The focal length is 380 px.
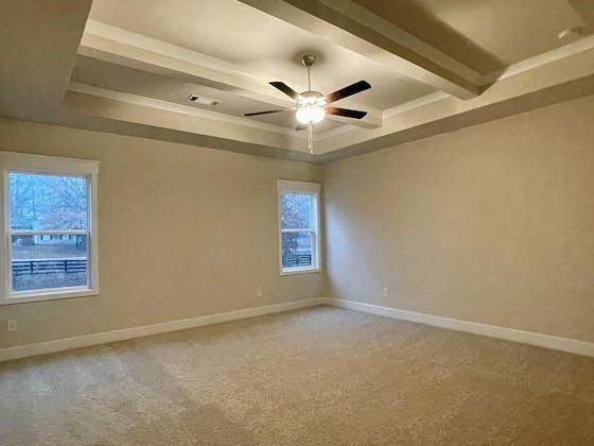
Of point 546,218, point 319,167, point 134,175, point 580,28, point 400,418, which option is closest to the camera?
point 400,418

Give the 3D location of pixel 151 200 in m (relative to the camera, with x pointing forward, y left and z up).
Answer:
(5.10, 1.94, 0.30)

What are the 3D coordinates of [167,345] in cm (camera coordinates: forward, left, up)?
(446, 152, -144)

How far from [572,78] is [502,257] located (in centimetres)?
203

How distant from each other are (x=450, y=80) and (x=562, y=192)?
1741 millimetres

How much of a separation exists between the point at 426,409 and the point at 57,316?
13.3ft

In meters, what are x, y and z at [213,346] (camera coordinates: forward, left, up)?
(4.39, 0.96, -1.42)

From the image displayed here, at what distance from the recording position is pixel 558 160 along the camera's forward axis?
4.12 m

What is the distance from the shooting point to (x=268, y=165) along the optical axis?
6.31 metres

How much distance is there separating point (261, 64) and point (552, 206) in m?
3.41

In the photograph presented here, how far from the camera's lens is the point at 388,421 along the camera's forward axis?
2585mm

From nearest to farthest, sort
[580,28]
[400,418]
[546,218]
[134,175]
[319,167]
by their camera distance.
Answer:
[400,418], [580,28], [546,218], [134,175], [319,167]

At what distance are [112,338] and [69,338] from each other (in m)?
0.47

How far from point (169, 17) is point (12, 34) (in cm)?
103

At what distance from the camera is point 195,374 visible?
11.6 ft

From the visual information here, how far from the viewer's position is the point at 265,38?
3.26 meters

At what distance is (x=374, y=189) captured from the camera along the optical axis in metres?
6.06

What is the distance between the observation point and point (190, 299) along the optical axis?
5.37m

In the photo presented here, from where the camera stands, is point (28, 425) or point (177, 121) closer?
point (28, 425)

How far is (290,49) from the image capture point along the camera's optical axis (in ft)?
11.3

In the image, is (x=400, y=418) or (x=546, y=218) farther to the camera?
(x=546, y=218)

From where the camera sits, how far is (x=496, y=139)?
15.1 feet

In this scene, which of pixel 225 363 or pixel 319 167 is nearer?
pixel 225 363
